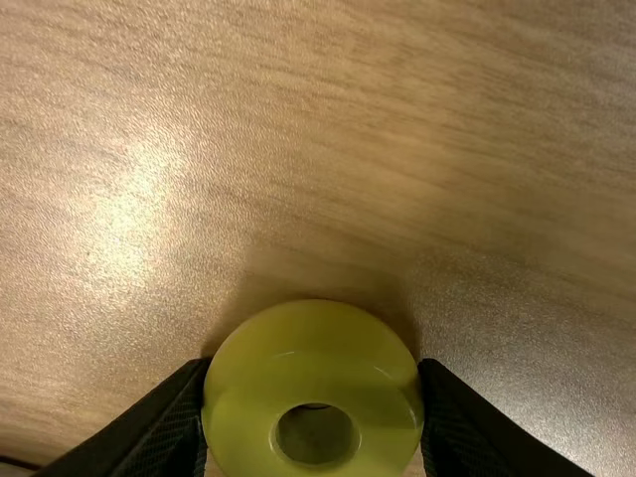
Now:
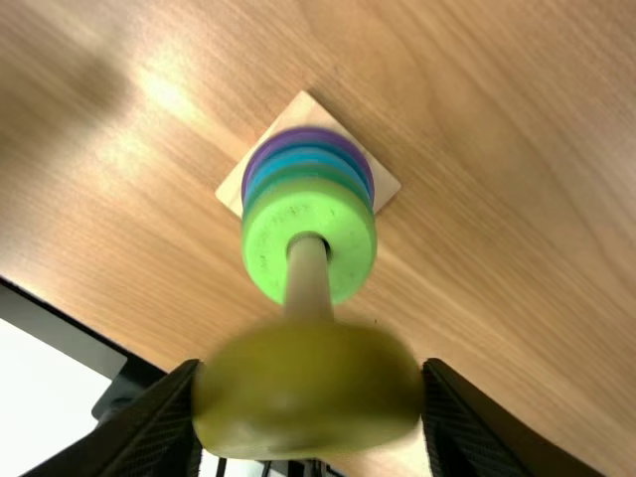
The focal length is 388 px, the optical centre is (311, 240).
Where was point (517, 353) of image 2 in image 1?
out of view
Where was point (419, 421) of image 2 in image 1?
on the gripper
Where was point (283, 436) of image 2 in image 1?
moved
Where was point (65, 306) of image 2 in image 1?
out of view
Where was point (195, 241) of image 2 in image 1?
out of view
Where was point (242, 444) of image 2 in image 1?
moved
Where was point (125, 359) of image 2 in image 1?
out of view
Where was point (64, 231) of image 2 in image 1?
out of view
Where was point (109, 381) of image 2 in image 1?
out of view
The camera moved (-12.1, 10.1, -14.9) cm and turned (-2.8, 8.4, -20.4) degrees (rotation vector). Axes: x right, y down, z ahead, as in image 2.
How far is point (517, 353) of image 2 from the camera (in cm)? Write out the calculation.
Same point in image 1: out of view, so can't triangulate
Depth by eye ≈ 31.2 cm
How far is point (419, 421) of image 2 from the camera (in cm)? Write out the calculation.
Same point in image 1: it moves with the camera, so can't triangulate
Depth by eye ≈ 9.0 cm
